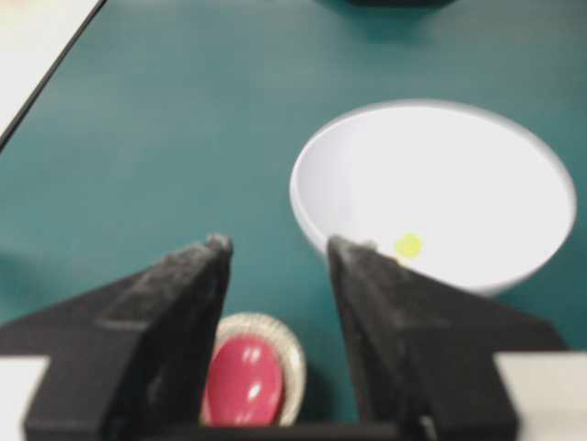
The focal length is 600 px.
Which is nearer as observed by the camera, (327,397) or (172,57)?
(327,397)

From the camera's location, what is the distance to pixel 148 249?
0.394 m

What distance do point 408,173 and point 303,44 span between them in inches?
9.65

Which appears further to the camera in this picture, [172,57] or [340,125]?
[172,57]

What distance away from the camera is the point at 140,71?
1.834 ft

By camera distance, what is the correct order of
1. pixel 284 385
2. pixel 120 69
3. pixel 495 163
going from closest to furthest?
1. pixel 284 385
2. pixel 495 163
3. pixel 120 69

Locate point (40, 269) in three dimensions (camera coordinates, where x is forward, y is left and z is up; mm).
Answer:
(384, 163, -31)

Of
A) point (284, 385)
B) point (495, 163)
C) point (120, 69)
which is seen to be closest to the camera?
point (284, 385)

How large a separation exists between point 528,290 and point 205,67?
1.160ft

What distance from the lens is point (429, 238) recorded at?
0.369 metres

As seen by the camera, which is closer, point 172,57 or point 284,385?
point 284,385

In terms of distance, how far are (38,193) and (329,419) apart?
274 millimetres

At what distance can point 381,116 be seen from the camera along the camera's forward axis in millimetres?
388

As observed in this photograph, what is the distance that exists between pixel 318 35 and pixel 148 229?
11.72 inches

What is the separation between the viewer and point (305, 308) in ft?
1.169

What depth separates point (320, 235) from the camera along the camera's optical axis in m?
0.301

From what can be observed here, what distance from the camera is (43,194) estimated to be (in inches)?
17.21

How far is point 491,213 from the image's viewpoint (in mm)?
365

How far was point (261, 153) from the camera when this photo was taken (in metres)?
0.466

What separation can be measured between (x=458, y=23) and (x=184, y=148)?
0.321 meters

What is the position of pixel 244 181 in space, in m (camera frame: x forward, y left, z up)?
(0.441, 0.036, 0.028)

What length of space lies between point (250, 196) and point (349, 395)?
17.0 cm

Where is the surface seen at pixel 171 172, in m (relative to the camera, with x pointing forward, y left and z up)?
(0.452, 0.092, 0.036)
